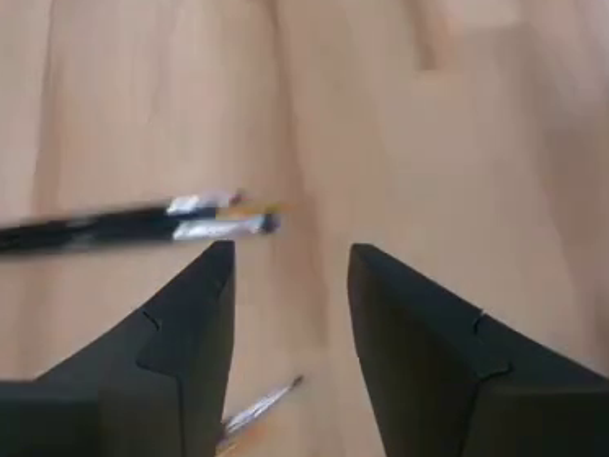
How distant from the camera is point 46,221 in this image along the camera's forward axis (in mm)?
251

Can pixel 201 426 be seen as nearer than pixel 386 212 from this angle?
Yes

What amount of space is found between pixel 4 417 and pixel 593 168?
287 millimetres

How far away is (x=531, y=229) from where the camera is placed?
10.08 inches

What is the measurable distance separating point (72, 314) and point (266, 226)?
0.098 m

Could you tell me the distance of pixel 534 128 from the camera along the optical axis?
0.910ft

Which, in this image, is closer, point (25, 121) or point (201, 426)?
point (201, 426)

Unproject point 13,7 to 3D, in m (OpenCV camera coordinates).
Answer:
(-0.180, -0.137, 0.306)

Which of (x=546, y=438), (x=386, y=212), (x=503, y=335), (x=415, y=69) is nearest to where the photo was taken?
(x=546, y=438)

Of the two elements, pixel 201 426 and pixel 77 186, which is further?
pixel 77 186

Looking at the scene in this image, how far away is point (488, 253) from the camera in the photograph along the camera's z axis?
251 mm

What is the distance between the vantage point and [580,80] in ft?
0.950

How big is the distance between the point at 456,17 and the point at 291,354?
0.689 ft

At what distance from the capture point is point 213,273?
91 millimetres

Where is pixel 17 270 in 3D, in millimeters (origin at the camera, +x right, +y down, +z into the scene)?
(-138, 20, 242)

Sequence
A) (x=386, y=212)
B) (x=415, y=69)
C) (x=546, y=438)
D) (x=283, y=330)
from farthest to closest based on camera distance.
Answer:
(x=415, y=69)
(x=386, y=212)
(x=283, y=330)
(x=546, y=438)

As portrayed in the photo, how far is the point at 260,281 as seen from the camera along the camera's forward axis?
24.3 centimetres

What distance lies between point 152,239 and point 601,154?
8.74 inches

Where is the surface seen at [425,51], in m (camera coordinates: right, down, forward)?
(0.066, -0.097, 0.296)

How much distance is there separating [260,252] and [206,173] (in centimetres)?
5.0

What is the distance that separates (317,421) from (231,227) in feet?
0.307

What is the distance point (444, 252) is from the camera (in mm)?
251

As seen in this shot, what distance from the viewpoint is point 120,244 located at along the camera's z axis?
0.248 m
